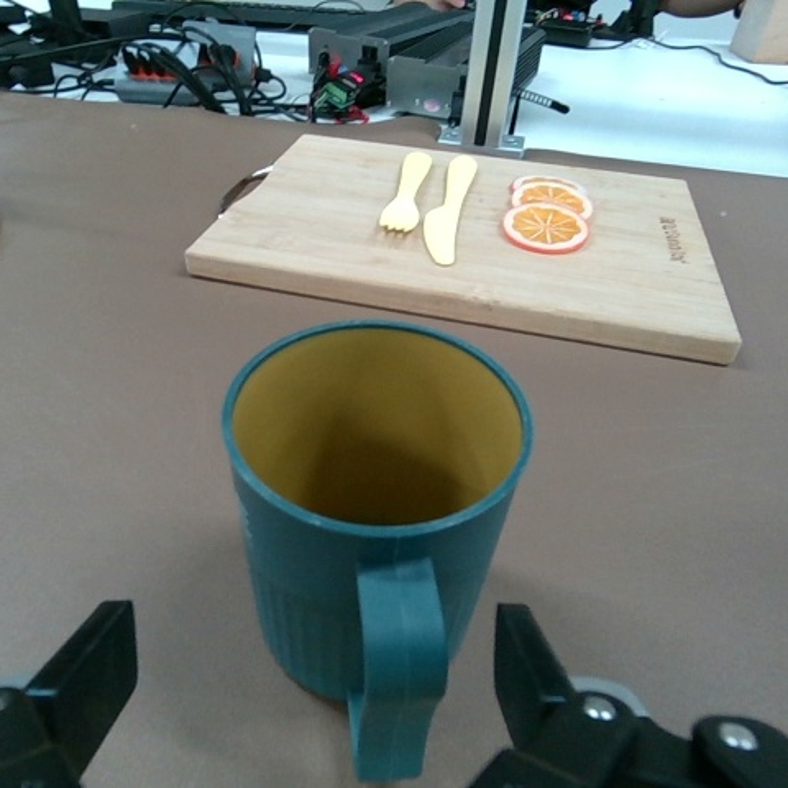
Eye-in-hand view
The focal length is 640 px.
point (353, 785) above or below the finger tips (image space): Below.
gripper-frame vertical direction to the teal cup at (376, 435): Up.
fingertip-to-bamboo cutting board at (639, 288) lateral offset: 18 cm to the right.
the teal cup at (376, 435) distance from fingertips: 8 cm.
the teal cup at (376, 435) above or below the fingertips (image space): Above.
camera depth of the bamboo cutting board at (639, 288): 38 cm.
